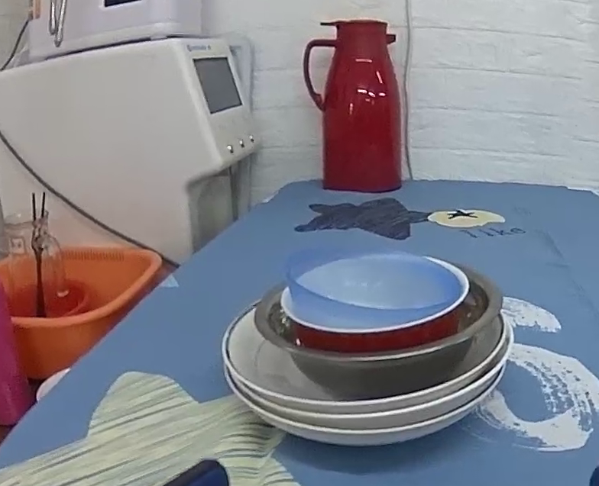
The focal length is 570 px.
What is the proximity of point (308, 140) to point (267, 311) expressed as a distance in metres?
0.78

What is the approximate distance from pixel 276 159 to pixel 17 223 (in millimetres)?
508

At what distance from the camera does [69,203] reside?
3.129ft

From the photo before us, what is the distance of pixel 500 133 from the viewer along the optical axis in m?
1.00

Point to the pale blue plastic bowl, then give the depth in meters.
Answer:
(376, 288), 0.349 meters

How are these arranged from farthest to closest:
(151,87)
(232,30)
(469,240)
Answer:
(232,30), (151,87), (469,240)

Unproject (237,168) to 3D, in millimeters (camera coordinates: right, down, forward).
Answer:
(-123, -148, 1121)

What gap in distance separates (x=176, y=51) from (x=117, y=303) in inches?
15.24

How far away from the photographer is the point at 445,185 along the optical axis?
1.00 meters

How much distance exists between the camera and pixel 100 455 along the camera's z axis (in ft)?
1.04

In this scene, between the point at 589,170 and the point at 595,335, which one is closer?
the point at 595,335

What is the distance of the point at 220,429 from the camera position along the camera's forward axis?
33.5 cm

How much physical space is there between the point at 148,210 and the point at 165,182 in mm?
57

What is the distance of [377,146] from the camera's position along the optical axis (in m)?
0.95

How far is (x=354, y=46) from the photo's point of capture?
0.93 meters

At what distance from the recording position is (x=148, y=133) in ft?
2.92

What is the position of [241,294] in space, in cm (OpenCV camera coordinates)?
(-5.6, 4.7, 54.3)

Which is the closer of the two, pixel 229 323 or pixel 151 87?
pixel 229 323
